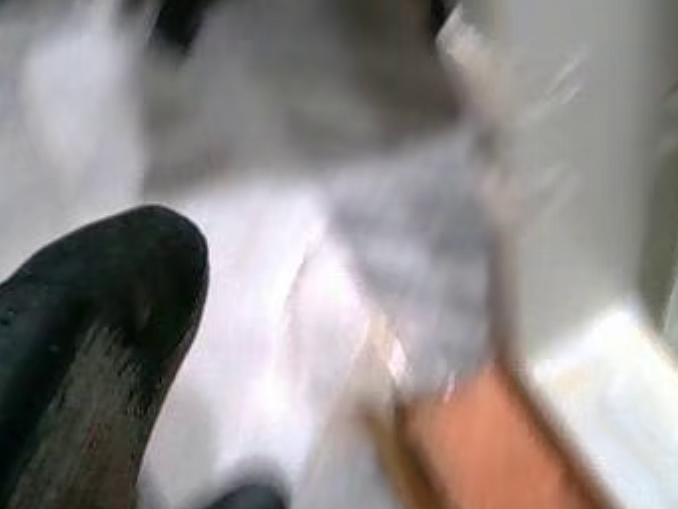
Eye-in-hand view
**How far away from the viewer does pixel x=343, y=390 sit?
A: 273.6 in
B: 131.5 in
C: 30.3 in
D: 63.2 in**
C: 30.3 in

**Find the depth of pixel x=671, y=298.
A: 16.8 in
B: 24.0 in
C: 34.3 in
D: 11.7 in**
A: 16.8 in

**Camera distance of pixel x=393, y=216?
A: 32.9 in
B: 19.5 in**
A: 32.9 in

